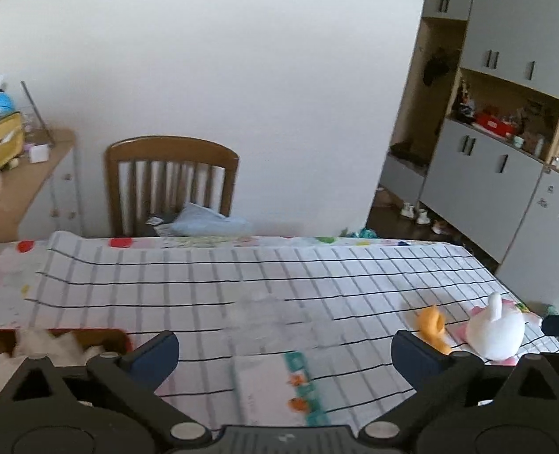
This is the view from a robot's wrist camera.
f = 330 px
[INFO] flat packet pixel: x=275, y=384
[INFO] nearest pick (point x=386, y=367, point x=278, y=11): Point x=386, y=367
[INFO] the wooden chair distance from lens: 113 cm
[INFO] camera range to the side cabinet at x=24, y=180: 64 cm
